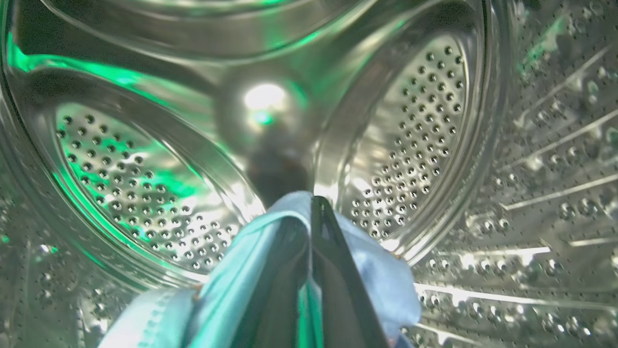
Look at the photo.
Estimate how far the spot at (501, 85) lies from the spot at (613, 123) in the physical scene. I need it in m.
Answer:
roughly 0.098 meters
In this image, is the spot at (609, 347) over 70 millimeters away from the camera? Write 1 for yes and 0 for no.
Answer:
1
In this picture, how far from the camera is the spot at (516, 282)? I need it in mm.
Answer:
Approximately 244 millimeters.
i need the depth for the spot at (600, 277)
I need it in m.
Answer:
Roughly 0.186 meters.
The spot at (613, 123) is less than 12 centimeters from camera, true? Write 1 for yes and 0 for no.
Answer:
0
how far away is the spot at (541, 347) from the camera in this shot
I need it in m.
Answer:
0.208 meters from the camera.
